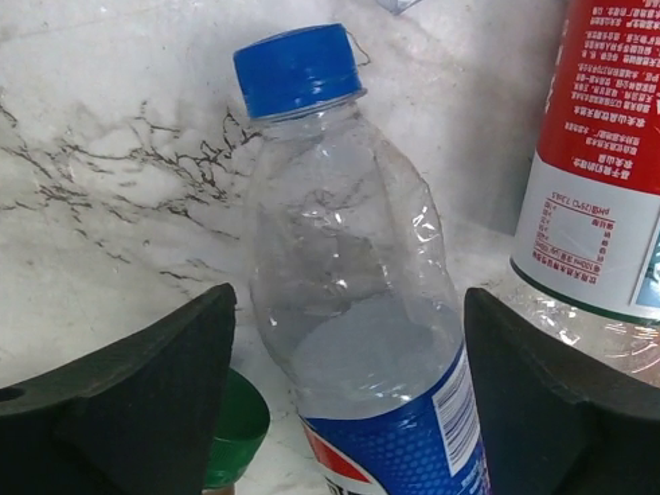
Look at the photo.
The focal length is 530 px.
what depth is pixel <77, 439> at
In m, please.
It's 0.073 m away.
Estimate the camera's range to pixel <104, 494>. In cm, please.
It's 8.0 cm away.
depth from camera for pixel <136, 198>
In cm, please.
It's about 17.2 cm away.
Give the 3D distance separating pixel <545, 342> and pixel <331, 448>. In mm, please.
roughly 73 mm
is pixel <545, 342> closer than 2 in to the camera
No.
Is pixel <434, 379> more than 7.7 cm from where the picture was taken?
Yes.
